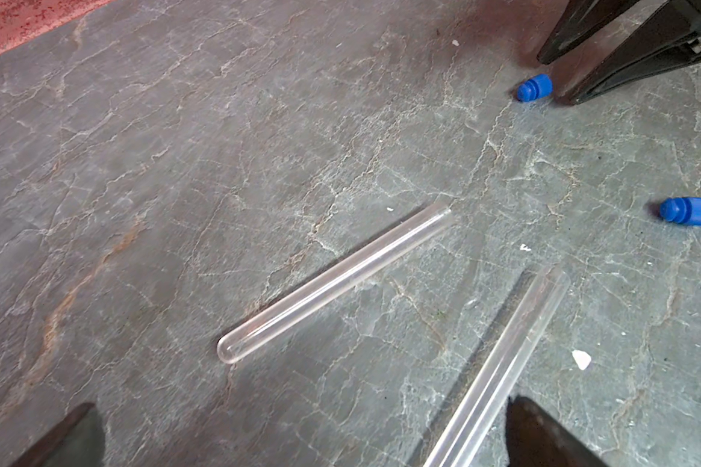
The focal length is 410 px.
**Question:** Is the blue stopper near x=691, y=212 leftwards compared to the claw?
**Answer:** No.

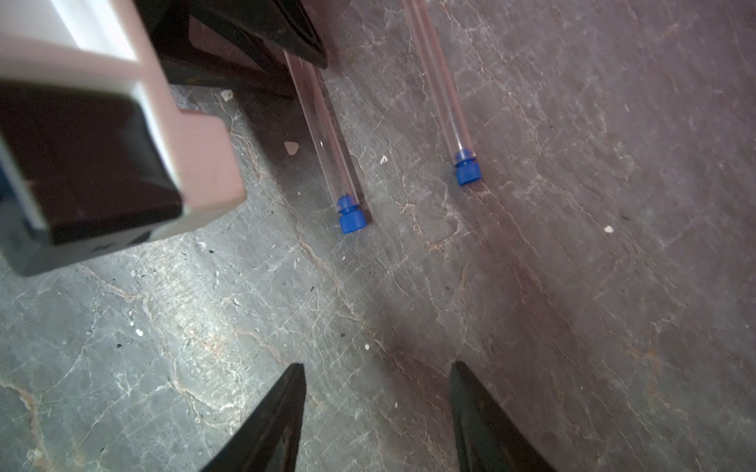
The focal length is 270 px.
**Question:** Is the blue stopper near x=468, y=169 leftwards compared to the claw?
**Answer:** No.

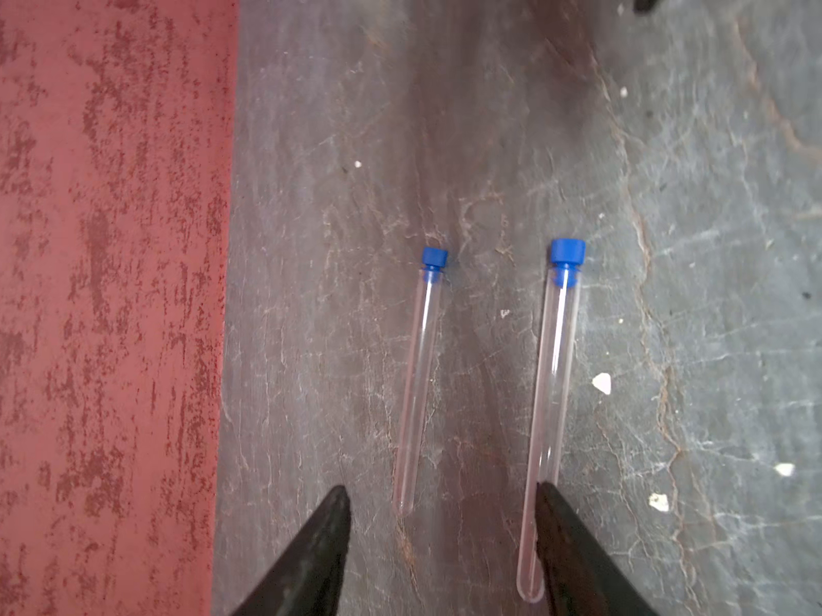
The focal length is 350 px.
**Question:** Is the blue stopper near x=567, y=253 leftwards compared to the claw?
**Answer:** No.

